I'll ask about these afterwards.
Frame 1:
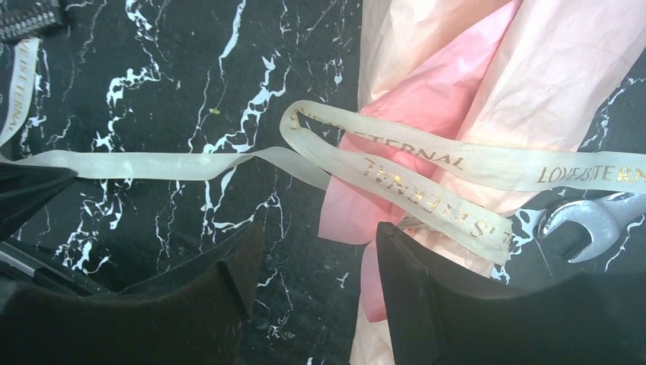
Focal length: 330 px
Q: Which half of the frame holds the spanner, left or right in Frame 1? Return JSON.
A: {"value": "right"}
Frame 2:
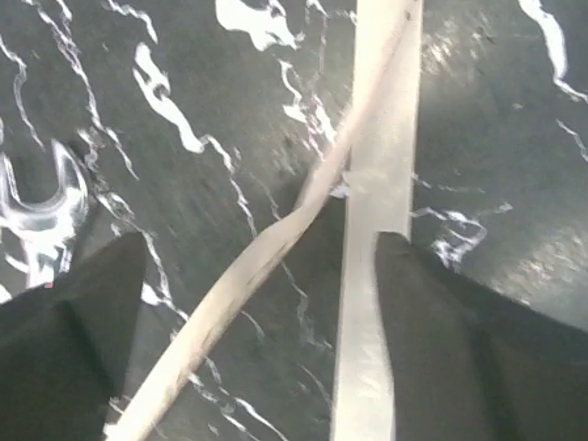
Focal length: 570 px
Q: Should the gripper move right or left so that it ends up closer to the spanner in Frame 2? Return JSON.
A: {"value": "left"}
